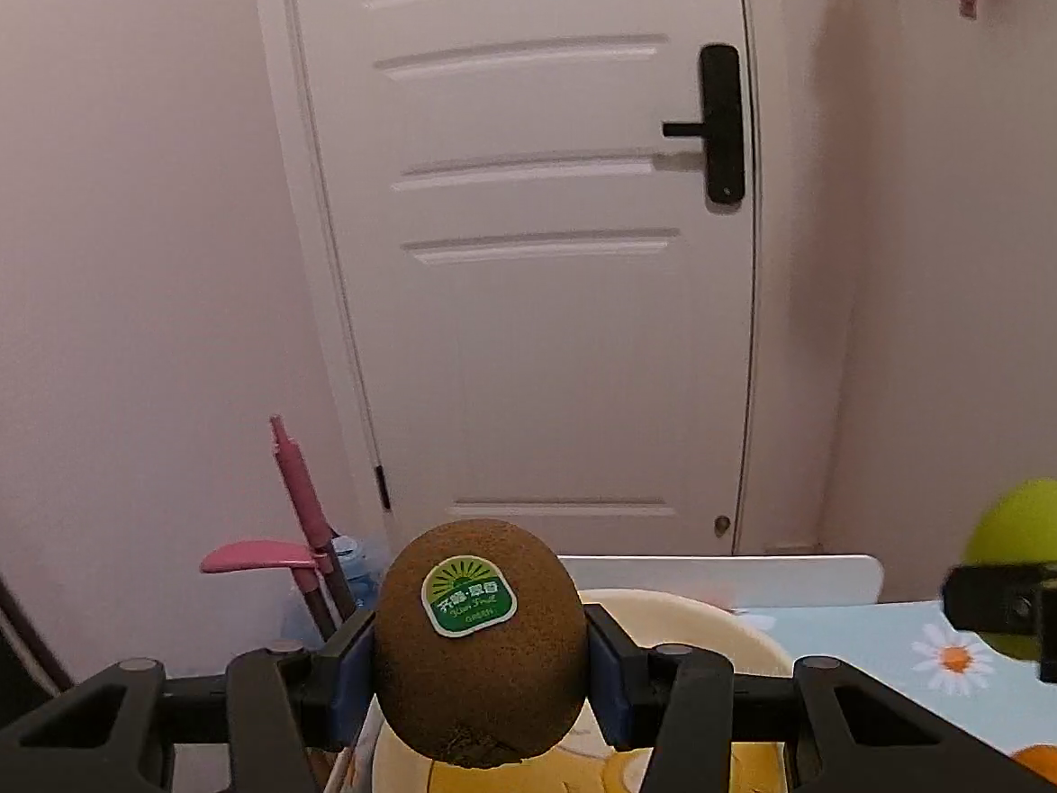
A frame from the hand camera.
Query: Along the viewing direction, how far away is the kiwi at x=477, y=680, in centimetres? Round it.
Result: The camera is 12 centimetres from the kiwi at x=477, y=680.
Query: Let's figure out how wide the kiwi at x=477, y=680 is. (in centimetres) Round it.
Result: Probably around 4 centimetres.
